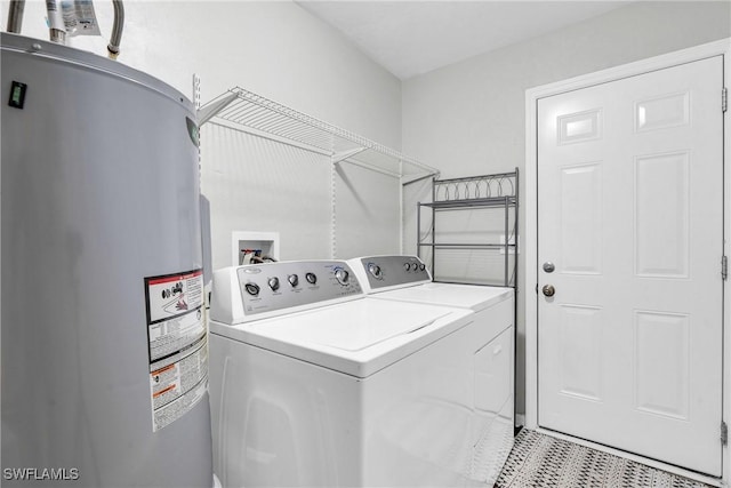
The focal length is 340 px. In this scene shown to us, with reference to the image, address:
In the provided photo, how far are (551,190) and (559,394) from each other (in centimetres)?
126

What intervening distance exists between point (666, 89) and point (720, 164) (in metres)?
0.46

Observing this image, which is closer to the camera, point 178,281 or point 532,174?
point 178,281

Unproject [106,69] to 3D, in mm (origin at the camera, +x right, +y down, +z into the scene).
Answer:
(-424, -286, 555)

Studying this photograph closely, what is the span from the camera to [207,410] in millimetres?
782

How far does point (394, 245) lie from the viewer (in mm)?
2680

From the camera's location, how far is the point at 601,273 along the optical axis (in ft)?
6.41

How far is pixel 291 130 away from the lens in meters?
1.73

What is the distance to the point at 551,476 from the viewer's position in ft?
5.64

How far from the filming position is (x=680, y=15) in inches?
69.4

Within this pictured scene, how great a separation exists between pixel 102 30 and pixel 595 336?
106 inches

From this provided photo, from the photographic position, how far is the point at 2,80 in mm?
470

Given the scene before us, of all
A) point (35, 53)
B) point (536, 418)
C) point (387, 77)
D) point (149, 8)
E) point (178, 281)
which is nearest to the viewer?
point (35, 53)

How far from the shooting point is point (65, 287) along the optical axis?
517 mm

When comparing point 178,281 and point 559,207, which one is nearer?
point 178,281

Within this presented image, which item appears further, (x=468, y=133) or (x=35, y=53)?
(x=468, y=133)

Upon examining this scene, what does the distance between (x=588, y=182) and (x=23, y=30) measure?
8.31ft

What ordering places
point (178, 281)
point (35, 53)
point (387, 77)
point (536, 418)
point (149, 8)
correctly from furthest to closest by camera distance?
point (387, 77) > point (536, 418) > point (149, 8) > point (178, 281) > point (35, 53)

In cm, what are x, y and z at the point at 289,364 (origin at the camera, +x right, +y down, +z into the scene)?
(-19, 31, 86)

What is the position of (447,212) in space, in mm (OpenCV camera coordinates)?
(612, -240, 2539)

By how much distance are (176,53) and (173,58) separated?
3 centimetres

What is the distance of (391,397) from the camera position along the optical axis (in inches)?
32.2

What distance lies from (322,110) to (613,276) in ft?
6.32
